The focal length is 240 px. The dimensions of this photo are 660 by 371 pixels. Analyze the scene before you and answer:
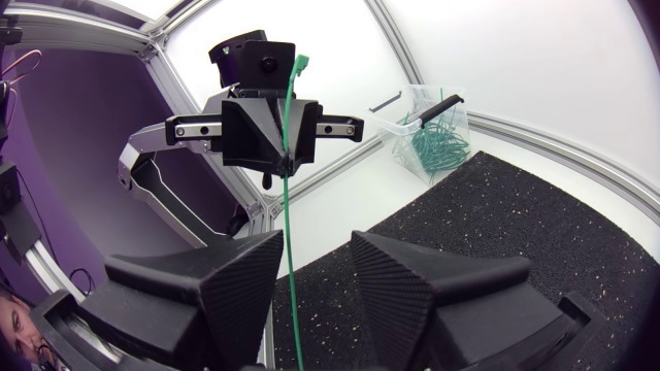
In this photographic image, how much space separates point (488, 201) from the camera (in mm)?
351

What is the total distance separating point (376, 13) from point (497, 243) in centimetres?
75.9

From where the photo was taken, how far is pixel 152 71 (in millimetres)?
588

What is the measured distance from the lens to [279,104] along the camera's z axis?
0.167 meters

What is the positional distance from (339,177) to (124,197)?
1.422 meters

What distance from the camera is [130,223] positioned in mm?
1125

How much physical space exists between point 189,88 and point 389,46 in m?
0.710

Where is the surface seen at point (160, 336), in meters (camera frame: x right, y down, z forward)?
(-0.030, 0.031, 0.028)

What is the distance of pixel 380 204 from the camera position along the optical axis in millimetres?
557

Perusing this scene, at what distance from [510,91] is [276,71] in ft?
1.766

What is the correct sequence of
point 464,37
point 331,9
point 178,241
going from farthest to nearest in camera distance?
1. point 178,241
2. point 331,9
3. point 464,37

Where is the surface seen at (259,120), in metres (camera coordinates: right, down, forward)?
(-0.036, -0.032, 0.133)

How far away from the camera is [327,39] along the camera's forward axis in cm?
68.5

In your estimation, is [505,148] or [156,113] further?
[156,113]

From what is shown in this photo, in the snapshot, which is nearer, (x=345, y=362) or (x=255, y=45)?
(x=255, y=45)

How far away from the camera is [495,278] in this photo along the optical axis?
0.111ft

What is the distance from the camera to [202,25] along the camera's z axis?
597 millimetres

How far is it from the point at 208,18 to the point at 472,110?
89.6 cm

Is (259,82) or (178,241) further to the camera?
(178,241)

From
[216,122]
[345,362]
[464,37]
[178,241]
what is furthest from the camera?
[178,241]

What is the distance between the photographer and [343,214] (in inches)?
23.89

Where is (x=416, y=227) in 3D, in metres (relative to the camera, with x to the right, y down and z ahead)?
(0.184, 0.103, 0.417)

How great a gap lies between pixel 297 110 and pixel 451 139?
441 mm
